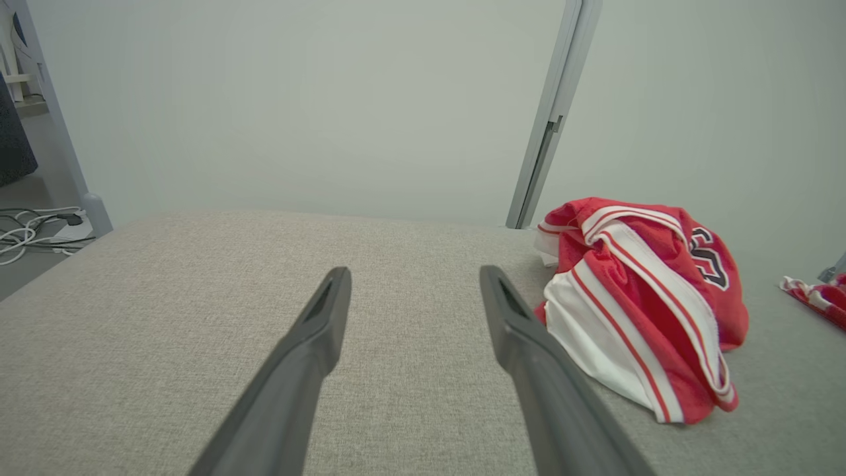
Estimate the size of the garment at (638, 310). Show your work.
Actual span ≈ 14.7 cm
Endpoints: (628, 399), (651, 205)
Span in the image = √((651 − 628)² + (399 − 205)²) = 195 px
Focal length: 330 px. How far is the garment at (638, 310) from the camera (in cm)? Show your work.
Distance = focal length × actual span / span in the image = 330 × 14.7 / 195 = 24.9 cm
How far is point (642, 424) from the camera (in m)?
0.216
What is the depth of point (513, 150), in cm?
70.1
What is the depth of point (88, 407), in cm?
18.5
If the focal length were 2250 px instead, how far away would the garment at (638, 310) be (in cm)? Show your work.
Distance = focal length × actual span / span in the image = 2250 × 14.7 / 195 = 169.6 cm
